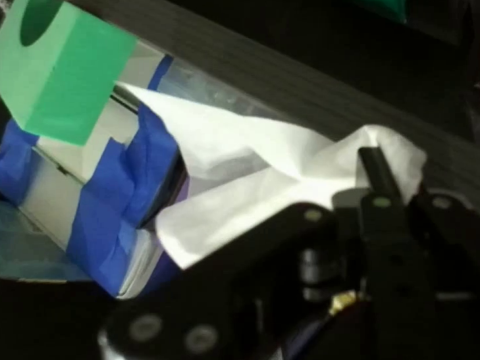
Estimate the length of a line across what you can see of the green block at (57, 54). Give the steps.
Physical size ≈ 7.4 cm
Edge pixels: (21, 127), (81, 10)
Apparent size = √((81 - 21)² + (127 - 10)²) = 131 px
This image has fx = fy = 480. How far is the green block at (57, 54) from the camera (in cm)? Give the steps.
Depth = focal length · physical size / apparent size = 480 · 7.4 / 131 = 27.1 cm
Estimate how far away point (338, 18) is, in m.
0.572
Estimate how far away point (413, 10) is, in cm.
49.6
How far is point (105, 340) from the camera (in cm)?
7.8
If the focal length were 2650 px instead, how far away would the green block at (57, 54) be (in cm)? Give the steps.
Depth = focal length · physical size / apparent size = 2650 · 7.4 / 131 = 149.7 cm
